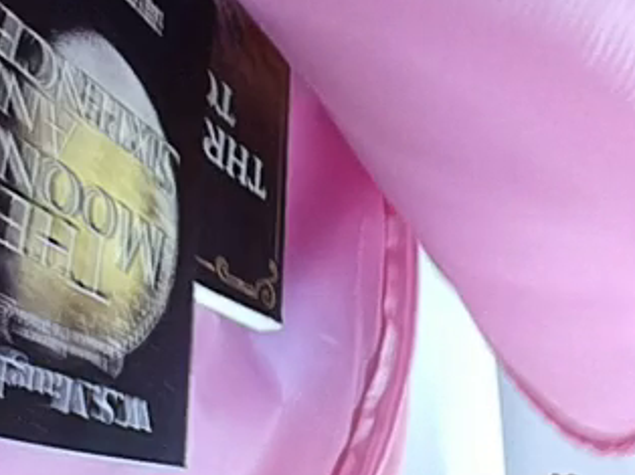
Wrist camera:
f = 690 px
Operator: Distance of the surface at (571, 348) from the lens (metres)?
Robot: Close to 0.189 metres.
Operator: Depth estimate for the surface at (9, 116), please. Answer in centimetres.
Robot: The surface at (9, 116) sits about 13.4 centimetres away.
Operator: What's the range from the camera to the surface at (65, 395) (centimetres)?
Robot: The camera is 14.4 centimetres from the surface at (65, 395).
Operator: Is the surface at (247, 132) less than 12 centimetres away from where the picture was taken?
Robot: Nope.
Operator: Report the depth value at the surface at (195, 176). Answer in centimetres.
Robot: 19.4 centimetres or so.
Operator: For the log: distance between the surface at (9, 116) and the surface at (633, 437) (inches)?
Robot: roughly 8.1 inches
